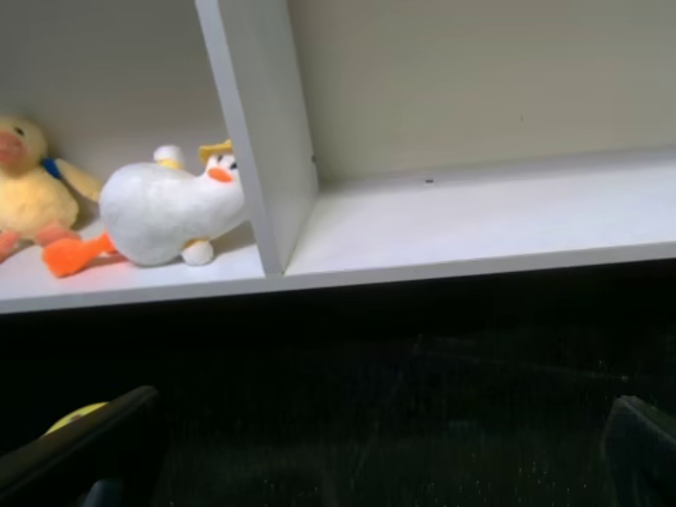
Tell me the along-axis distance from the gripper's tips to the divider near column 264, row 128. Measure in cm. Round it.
23
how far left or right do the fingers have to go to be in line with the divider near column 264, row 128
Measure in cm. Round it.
8 left
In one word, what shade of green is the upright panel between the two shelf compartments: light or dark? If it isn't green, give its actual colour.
White
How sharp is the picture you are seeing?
The picture is a little soft and blurry, with fine details smoothed out.
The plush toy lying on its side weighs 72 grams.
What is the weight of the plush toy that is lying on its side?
72 grams
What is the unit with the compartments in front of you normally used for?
Storing or displaying things
